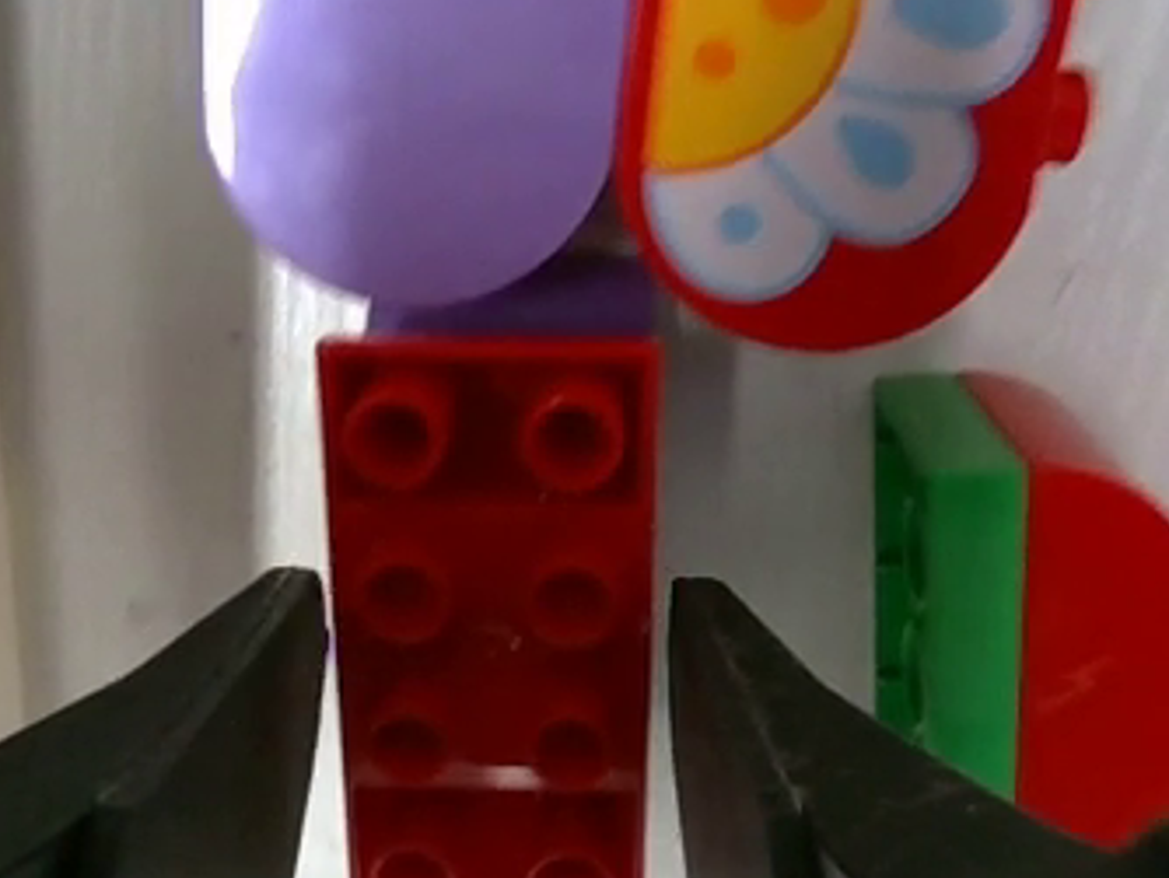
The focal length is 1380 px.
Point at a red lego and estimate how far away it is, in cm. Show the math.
Pixel: (491, 484)
Edge pixels: (337, 627), (649, 627)
Size in pixels = 649 - 337 = 312 px
Actual size ≈ 3.1 cm
Distance = focal length × actual size / size in pixels = 1380 × 3.1 / 312 = 13.7 cm
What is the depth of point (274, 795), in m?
0.13
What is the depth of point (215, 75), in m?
0.12
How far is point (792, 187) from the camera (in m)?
0.13
